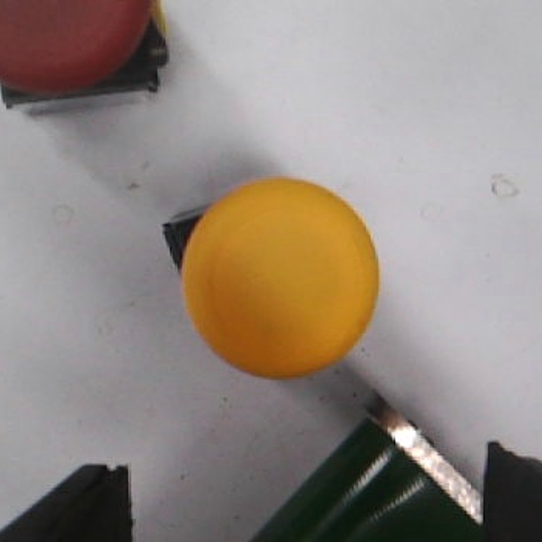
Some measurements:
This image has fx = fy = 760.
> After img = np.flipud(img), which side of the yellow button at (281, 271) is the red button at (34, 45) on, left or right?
Left
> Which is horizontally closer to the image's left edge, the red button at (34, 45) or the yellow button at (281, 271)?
The red button
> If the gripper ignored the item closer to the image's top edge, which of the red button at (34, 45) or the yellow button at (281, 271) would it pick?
The yellow button
